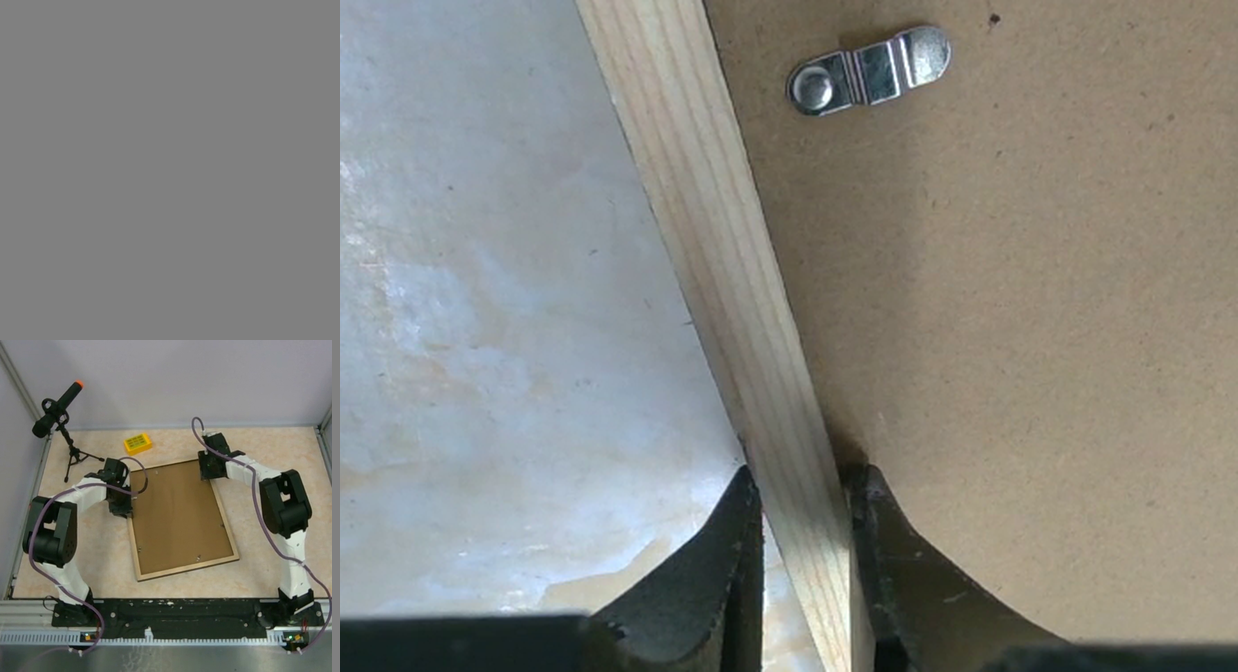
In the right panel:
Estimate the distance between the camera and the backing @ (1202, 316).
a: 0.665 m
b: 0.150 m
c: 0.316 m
b
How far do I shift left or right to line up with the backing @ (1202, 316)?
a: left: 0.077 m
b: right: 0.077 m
b
